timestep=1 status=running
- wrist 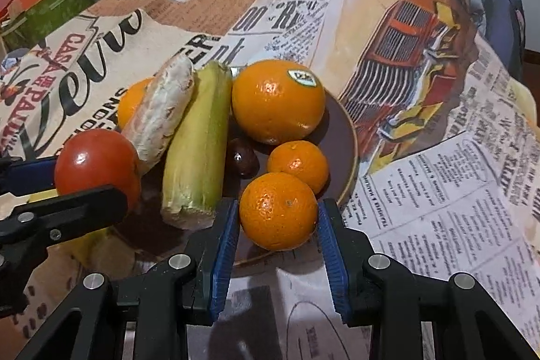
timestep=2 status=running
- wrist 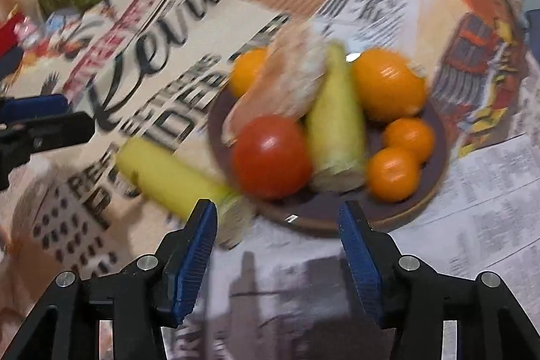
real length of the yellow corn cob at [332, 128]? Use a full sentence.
The estimated length of the yellow corn cob at [332, 128] is 97 millimeters.

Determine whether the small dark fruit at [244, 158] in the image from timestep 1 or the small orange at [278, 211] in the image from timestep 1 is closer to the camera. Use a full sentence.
Checking the small dark fruit at [244, 158] in the image from timestep 1 against the small orange at [278, 211] in the image from timestep 1, the one with less depth is the small orange.

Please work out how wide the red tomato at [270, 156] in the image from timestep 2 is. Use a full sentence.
The red tomato at [270, 156] in the image from timestep 2 is approximately 44 millimeters in width.

